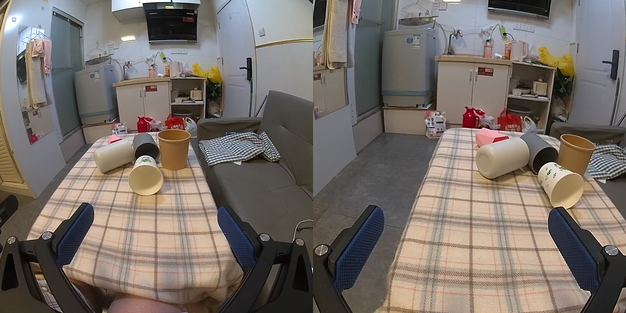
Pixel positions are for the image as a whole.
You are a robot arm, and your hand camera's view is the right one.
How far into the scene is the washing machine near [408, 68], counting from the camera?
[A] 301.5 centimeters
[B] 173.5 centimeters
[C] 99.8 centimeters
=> [B]
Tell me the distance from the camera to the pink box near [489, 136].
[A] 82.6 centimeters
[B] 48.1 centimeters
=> [B]
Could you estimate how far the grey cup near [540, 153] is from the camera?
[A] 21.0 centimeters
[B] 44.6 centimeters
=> [B]
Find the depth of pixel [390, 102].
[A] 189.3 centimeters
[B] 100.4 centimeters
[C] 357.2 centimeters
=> [A]
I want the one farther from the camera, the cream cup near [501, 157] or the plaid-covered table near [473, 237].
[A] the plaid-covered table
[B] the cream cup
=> [B]
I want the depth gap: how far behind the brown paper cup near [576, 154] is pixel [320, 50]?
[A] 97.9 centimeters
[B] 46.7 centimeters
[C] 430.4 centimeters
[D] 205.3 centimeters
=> [B]
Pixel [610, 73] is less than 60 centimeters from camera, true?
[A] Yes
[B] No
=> [B]
